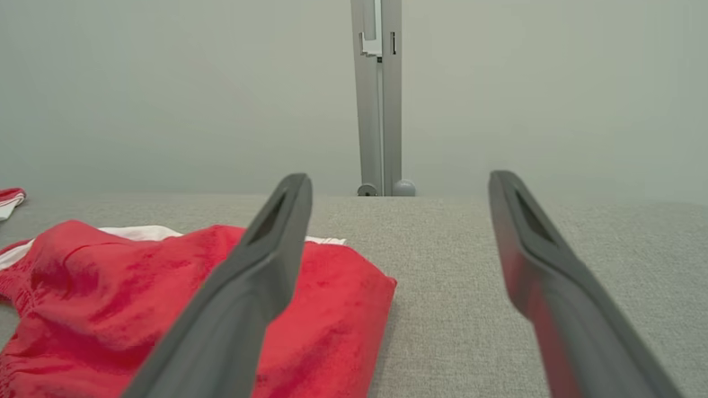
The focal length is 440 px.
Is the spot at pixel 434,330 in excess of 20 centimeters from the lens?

yes

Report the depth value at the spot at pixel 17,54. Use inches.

~30.3 inches

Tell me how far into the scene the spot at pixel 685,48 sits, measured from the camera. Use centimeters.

~60.3 centimeters

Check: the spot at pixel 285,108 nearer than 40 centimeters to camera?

no

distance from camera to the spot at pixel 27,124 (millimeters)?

~835 millimeters

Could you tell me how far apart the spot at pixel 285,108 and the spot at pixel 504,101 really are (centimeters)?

~36.4 centimeters

